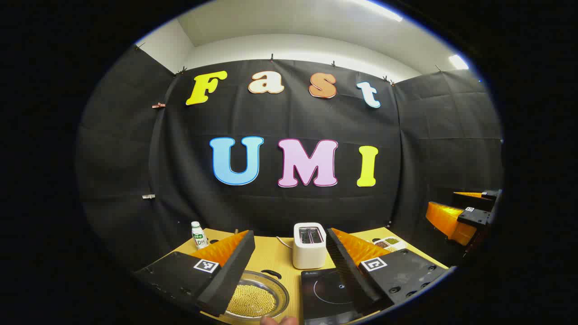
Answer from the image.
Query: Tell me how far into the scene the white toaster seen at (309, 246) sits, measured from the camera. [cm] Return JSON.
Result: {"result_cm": 42.1}
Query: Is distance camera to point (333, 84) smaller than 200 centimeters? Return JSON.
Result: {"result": true}
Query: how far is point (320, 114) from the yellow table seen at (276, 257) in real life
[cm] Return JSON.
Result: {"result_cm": 88.9}
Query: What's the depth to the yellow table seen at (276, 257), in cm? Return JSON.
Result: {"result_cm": 53.2}
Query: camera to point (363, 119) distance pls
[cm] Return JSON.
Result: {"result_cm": 81.5}
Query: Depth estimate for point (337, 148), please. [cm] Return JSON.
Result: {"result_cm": 82.0}
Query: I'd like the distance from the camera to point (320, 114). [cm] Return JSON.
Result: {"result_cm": 80.2}
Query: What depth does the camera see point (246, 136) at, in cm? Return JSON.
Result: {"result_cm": 78.8}
